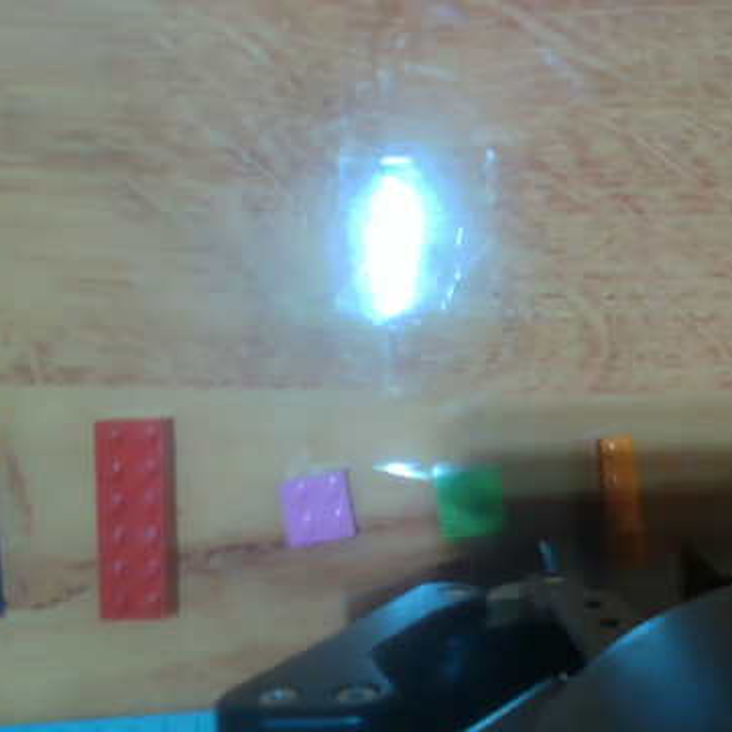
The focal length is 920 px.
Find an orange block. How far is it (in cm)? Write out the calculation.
Pixel: (619, 495)
Opposite edges: (614, 437), (628, 568)
Size in pixels = √((628 − 614)² + (568 − 437)²) = 132 px
Actual size ≈ 3.5 cm
Distance from the camera = focal length × actual size ÷ size in pixels = 920 × 3.5 ÷ 132 = 24.4 cm
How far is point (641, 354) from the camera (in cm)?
23.8
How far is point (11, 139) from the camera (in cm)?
22.8
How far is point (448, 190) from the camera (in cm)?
23.4
